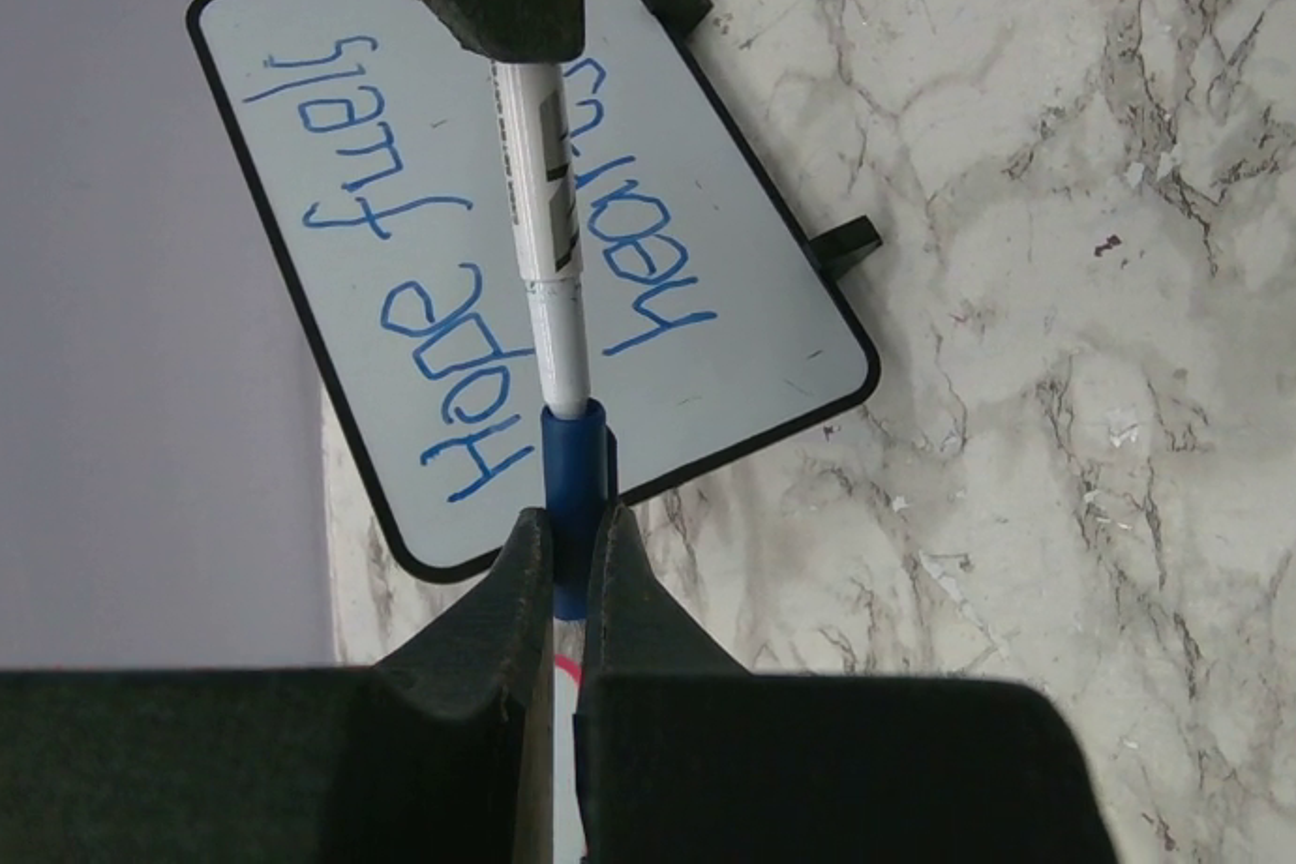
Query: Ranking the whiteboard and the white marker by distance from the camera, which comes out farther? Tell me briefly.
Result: Looks like the whiteboard.
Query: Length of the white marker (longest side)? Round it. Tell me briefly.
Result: Roughly 5 cm at its longest.
